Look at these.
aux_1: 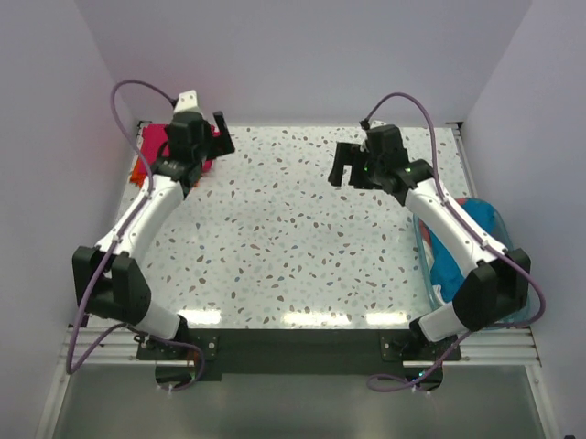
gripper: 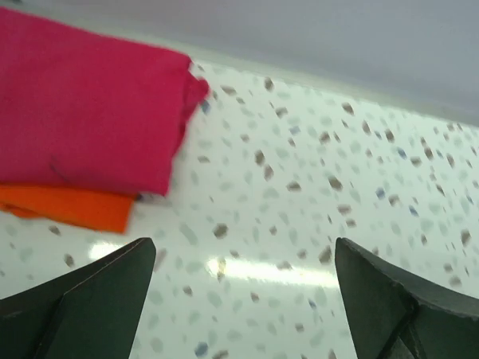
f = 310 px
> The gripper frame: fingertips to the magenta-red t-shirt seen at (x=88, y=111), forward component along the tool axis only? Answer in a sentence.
Along the tool axis, the magenta-red t-shirt seen at (x=88, y=111) sits beyond the tool tip by 21.4 cm.
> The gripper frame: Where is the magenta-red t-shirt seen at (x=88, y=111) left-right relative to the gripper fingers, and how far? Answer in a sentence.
The arm's lateral step to align the jaws with the magenta-red t-shirt seen at (x=88, y=111) is 18.0 cm left.
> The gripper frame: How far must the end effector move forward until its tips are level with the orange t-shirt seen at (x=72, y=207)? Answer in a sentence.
The orange t-shirt seen at (x=72, y=207) lies ahead of the gripper tips, along the gripper axis, by 13.1 cm.
